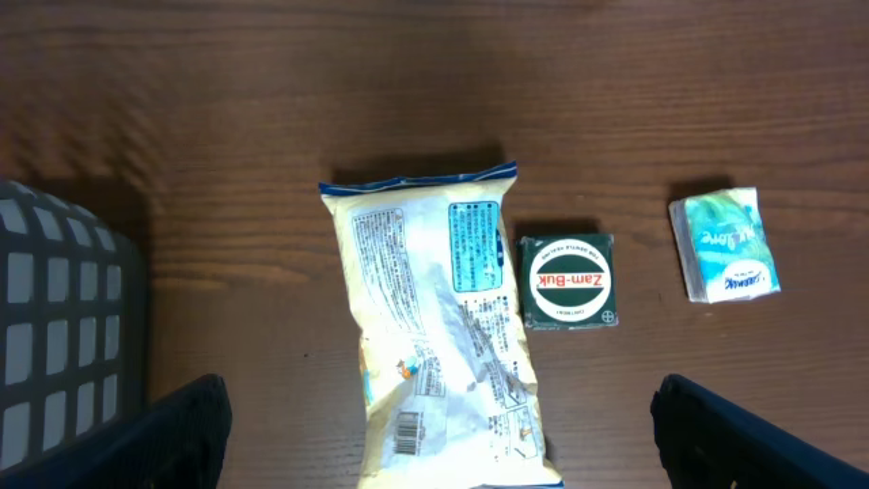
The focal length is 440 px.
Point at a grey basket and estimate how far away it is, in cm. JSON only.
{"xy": [74, 290], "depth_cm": 23.5}
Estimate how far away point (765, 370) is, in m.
0.314
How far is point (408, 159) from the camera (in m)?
0.332
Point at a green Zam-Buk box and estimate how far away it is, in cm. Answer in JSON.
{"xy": [568, 273], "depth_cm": 29.8}
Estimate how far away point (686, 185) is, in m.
0.329
